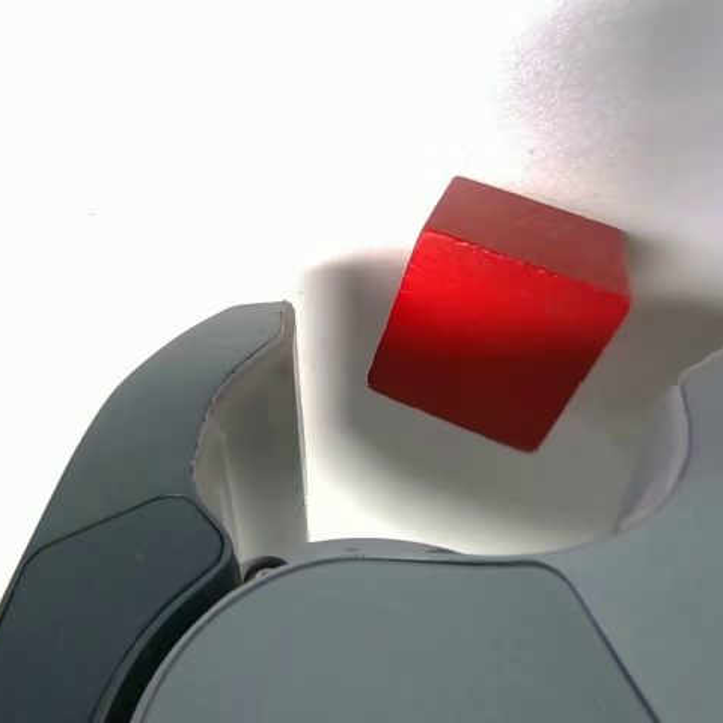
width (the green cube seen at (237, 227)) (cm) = no green cube in this image
